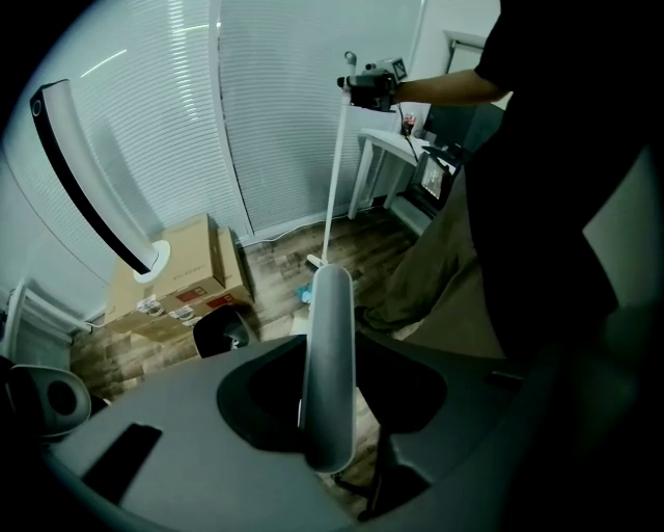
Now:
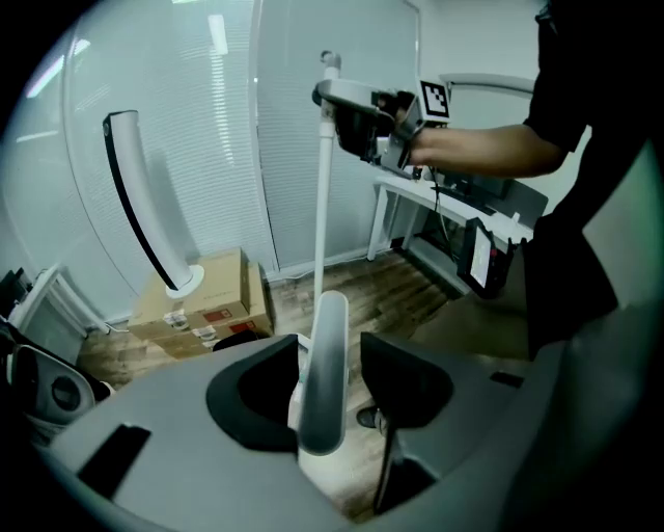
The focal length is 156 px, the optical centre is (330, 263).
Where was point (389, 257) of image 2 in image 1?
[370, 216]
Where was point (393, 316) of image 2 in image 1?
[373, 277]
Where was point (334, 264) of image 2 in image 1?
[312, 224]
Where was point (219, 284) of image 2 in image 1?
[188, 259]
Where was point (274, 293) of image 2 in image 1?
[250, 259]
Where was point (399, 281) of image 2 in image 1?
[380, 241]
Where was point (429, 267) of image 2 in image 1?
[409, 228]
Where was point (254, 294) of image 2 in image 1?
[228, 264]
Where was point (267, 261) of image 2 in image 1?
[238, 224]
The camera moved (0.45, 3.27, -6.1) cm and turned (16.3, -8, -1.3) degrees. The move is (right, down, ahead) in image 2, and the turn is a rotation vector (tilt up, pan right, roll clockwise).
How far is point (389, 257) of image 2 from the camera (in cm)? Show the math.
Match in image 1: (370, 216)
Lens distortion: small
Without the rotation = (370, 216) rotated by (-16.3, 8, 1.3) degrees = (393, 262)
Disparity in y = 262 - 257 = 5 px, too small to triangulate
Estimated depth ≈ 152.0 cm
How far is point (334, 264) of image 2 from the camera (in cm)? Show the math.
Match in image 1: (312, 224)
Lens distortion: small
Without the rotation = (312, 224) rotated by (-16.3, 8, 1.3) degrees = (335, 269)
Disparity in y = 269 - 264 = 5 px, too small to triangulate
Estimated depth ≈ 138.7 cm
